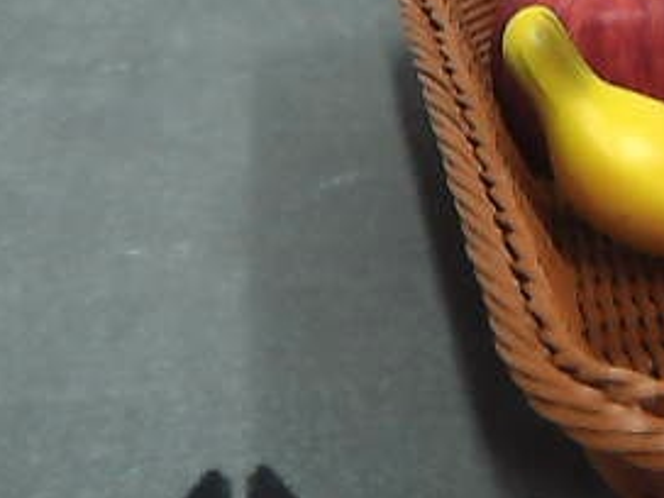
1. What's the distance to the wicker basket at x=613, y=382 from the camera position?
0.215 m
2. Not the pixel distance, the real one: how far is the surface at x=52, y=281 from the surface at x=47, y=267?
0.009 m
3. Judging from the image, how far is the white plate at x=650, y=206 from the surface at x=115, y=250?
no white plate in this image
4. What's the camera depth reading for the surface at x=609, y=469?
0.252 m
